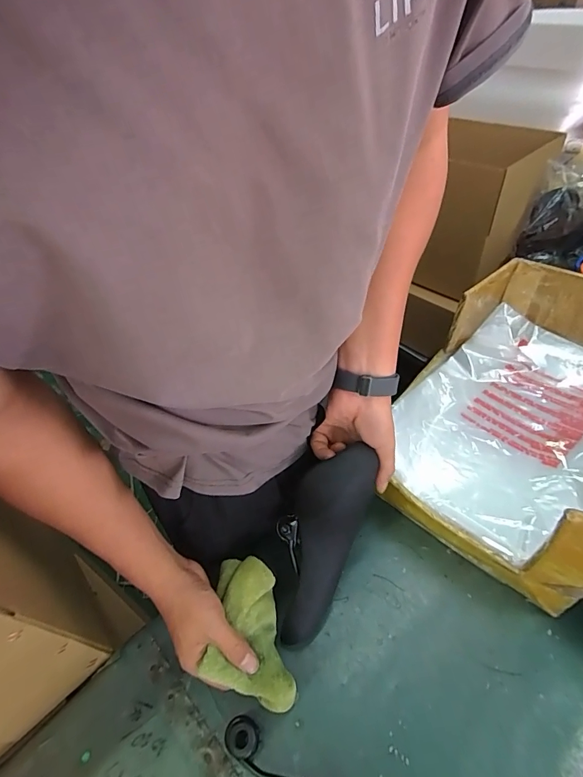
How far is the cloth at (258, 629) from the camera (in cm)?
46.8
